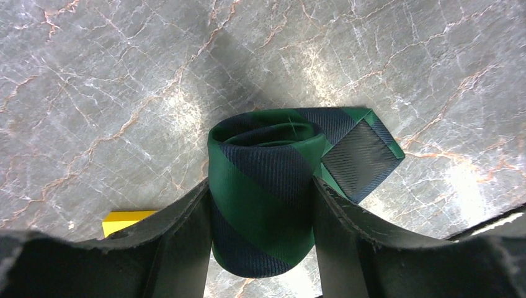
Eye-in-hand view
If I stand where the camera is, which way do I move my hand to go from the dark green-and-navy plaid fabric necktie to the yellow block at (119, 220), right or left?
Options: right | left
Answer:
left
With one ping from a sonar on the camera, would it pick up the echo off the yellow block at (119, 220) before the one off the dark green-and-navy plaid fabric necktie?
Options: yes | no
Answer:
no
If the dark green-and-navy plaid fabric necktie were nudged slightly to the left from the camera's view, would the dark green-and-navy plaid fabric necktie and the yellow block at (119, 220) end up further apart or closer together?
Options: further apart | closer together
Answer:
closer together
Suppose the yellow block at (119, 220) and the dark green-and-navy plaid fabric necktie traded spots. Would the yellow block at (119, 220) then be farther from the camera than the dark green-and-navy plaid fabric necktie?
Options: no | yes
Answer:
no
